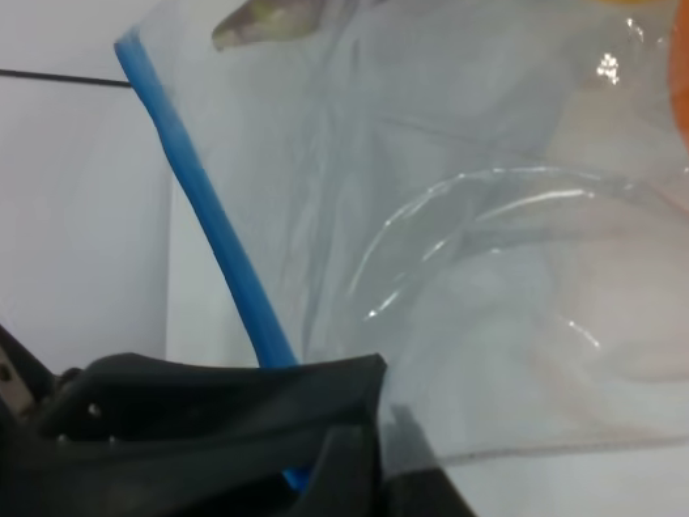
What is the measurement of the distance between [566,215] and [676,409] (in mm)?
84

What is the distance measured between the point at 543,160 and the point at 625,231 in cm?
5.0

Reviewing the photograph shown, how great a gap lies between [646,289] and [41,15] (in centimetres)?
62.2

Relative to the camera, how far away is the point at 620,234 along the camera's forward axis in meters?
0.291

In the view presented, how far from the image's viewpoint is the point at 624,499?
0.294m

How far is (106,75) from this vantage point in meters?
0.761

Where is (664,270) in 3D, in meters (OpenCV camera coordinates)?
(0.111, 0.004, 0.275)

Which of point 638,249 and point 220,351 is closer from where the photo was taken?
point 638,249

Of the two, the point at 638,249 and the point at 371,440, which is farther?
the point at 638,249

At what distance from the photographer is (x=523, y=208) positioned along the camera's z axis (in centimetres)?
32.9

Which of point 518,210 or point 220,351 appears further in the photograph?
point 220,351

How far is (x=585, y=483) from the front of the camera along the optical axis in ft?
1.016

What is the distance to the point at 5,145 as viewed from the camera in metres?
0.734

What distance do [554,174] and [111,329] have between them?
24.25 inches

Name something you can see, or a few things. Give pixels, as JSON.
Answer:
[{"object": "blue strip", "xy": [213, 234]}, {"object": "clear bag", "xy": [494, 221]}]

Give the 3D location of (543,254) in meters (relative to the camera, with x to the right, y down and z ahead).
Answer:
(0.081, -0.002, 0.320)

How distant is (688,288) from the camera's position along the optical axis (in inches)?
10.51

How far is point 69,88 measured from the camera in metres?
0.753
